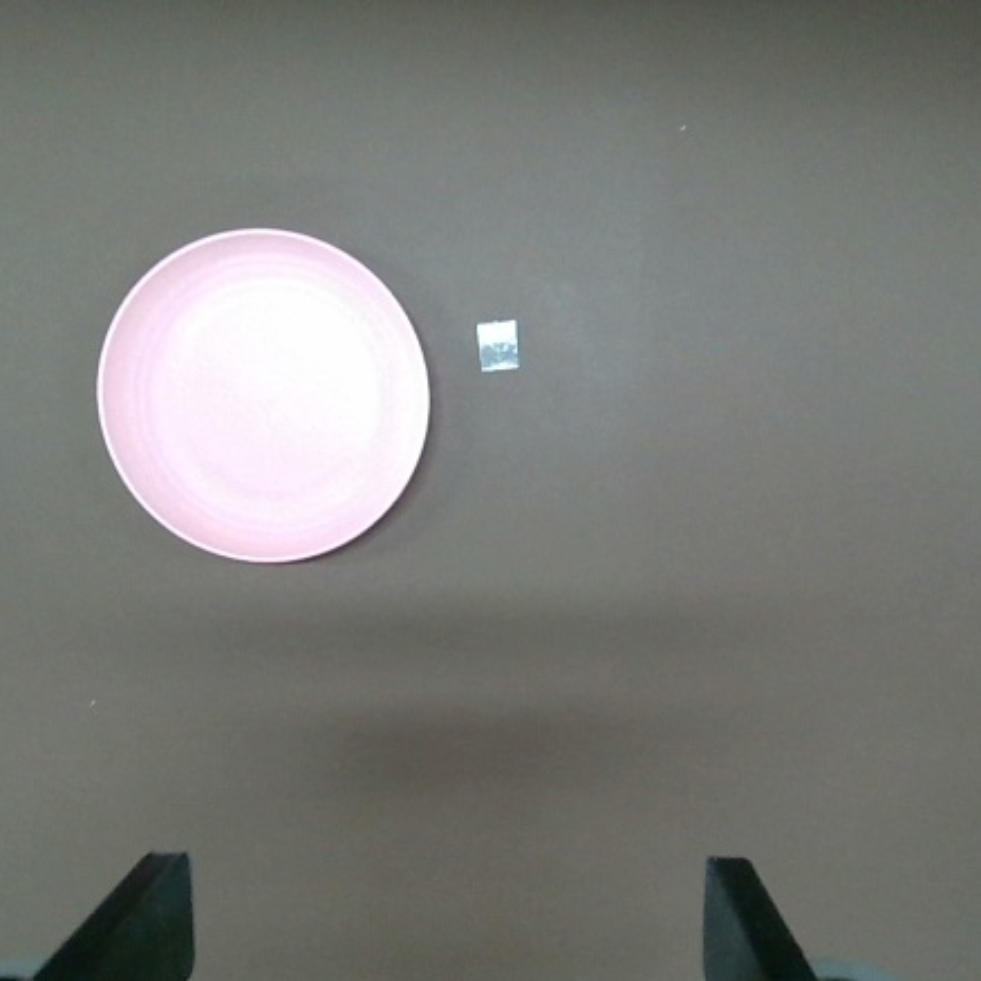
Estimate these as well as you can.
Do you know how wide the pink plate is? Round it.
I'd put it at 20 cm.
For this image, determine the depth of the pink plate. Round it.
Roughly 54 cm.
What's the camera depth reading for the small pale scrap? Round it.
54 cm or so.
